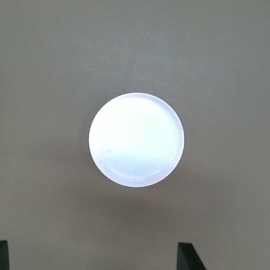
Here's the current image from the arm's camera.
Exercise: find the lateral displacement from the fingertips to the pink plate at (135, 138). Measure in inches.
Right: 2.2 in.
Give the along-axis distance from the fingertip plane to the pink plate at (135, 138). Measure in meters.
0.413 m.
